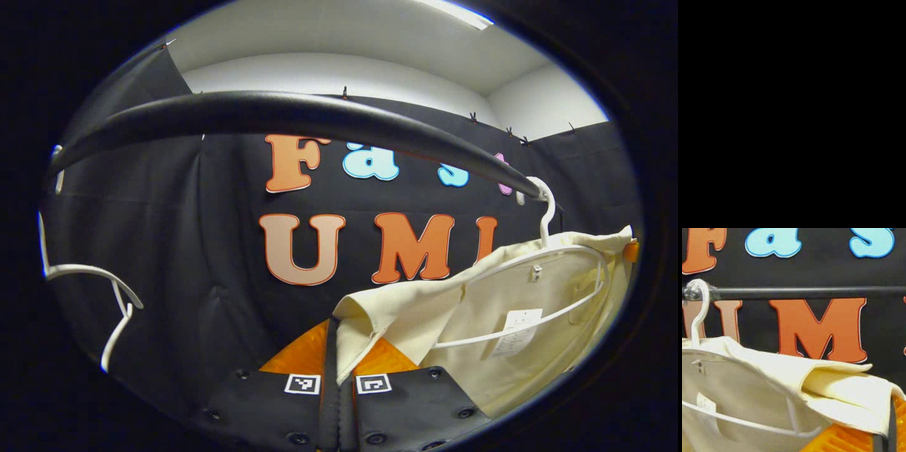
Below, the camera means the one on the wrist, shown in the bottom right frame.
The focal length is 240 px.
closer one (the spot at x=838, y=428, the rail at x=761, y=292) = The spot at x=838, y=428
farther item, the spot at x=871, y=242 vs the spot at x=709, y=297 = The spot at x=871, y=242
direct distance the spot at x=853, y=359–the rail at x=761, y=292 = 69.9 centimeters
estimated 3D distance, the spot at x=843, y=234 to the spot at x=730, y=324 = 64.3 centimeters
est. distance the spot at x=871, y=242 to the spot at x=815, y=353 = 57.5 centimeters
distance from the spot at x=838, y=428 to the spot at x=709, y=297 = 26.1 centimeters
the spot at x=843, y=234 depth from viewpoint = 87.5 centimeters
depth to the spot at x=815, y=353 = 95.9 centimeters
